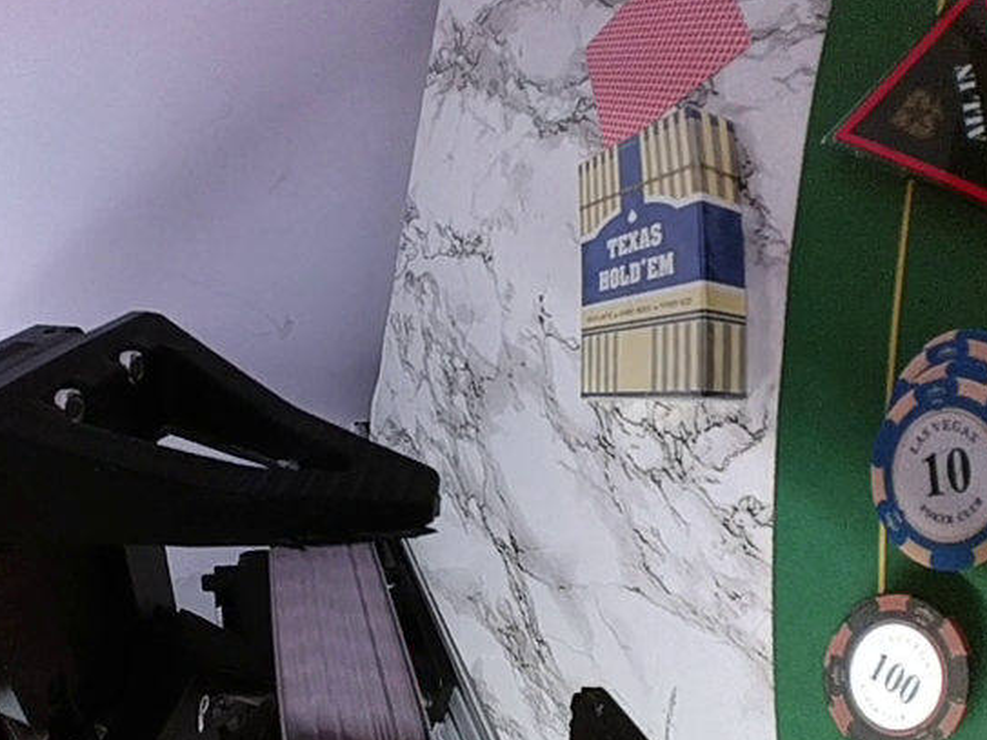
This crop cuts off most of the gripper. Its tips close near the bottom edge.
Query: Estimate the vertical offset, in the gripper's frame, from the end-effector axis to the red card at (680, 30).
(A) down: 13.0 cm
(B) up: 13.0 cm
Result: B
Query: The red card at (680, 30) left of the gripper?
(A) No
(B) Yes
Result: A
